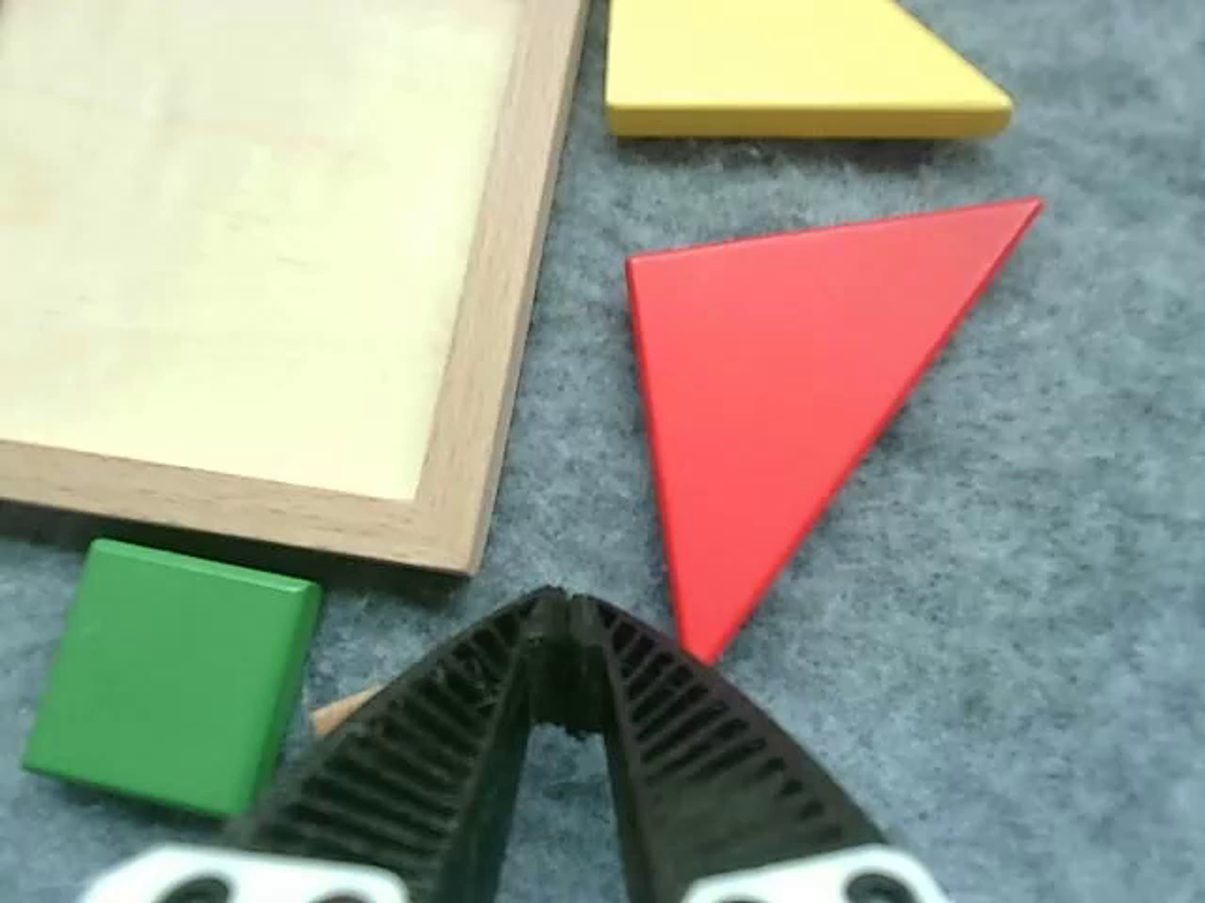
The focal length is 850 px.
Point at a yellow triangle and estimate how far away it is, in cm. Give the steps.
Position in the image: (697, 66)
Opposite edges: (609, 68), (974, 68)
Size in pixels = 974 - 609 = 365 px
Physical size ≈ 6.1 cm
Depth = focal length * physical size / size in pixels = 850 * 6.1 / 365 = 14.2 cm
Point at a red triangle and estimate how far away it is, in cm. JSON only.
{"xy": [784, 347], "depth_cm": 13.2}
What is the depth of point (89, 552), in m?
0.138
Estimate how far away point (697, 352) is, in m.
0.132
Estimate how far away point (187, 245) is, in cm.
14.6
